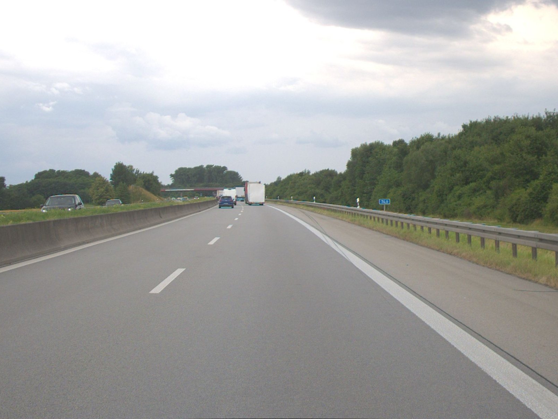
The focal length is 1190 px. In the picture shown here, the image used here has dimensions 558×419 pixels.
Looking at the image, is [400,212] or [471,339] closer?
[471,339]

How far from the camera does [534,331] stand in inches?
528

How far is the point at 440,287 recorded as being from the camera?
19518 mm

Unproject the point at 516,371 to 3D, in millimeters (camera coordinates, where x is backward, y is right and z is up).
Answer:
(-10287, 2040, -1383)

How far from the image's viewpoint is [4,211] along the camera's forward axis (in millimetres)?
31626

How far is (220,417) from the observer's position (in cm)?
826

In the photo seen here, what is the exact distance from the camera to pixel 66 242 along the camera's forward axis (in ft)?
106

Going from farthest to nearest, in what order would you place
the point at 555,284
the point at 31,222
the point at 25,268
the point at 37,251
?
the point at 31,222 → the point at 37,251 → the point at 25,268 → the point at 555,284

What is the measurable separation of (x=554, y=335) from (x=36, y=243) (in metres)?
18.3

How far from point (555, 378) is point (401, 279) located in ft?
37.9

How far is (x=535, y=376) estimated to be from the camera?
10.1 m

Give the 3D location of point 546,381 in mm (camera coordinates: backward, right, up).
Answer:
(-9816, 2196, -1402)

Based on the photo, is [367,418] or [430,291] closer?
[367,418]

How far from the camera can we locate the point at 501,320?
14574mm

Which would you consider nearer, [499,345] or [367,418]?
[367,418]

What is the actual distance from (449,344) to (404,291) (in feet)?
21.8

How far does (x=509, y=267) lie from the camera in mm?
24067

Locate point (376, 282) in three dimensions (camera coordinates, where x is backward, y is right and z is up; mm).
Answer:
(-20576, 1686, -1245)

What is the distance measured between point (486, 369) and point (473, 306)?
5956mm

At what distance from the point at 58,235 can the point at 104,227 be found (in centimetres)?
848

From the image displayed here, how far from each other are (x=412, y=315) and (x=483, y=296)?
2883 mm

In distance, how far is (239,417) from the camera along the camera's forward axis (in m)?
8.23

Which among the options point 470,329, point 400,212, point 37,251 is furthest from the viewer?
point 400,212
